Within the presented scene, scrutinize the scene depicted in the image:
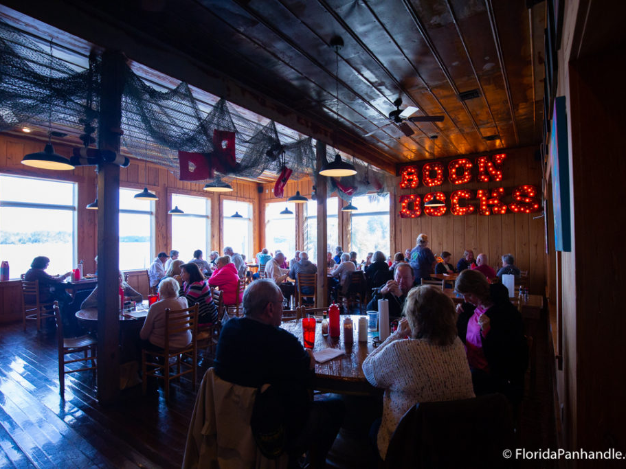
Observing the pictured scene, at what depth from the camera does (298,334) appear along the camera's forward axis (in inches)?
99.7

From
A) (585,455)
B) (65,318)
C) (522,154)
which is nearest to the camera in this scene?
(585,455)

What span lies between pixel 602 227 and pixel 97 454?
3.13 m

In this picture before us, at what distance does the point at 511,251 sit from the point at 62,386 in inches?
304

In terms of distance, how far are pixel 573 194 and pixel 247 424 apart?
1704mm

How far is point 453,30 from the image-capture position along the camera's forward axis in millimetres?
3093

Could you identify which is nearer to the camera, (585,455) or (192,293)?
(585,455)

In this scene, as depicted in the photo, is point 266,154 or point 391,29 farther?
point 266,154

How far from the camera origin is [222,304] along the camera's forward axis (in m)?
4.47

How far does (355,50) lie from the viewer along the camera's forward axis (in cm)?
333

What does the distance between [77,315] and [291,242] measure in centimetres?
742

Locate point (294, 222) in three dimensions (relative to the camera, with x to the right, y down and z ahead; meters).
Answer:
(-0.59, -0.37, 10.46)

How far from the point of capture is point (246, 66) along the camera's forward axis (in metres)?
3.58

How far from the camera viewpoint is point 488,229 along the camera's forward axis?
24.0 feet

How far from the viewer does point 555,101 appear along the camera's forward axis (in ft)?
5.33

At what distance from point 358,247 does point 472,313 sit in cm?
714

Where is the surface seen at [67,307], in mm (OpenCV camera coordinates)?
(-3778, 1131, 5037)

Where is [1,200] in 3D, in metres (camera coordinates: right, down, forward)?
(-5.69, -0.63, 5.95)

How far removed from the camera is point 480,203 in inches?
288

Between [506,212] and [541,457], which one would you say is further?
[506,212]

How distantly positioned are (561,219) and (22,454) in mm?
3560

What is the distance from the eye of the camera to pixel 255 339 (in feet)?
5.06

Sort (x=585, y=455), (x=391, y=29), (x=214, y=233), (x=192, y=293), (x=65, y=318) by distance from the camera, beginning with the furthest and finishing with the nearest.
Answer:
(x=214, y=233)
(x=65, y=318)
(x=192, y=293)
(x=391, y=29)
(x=585, y=455)
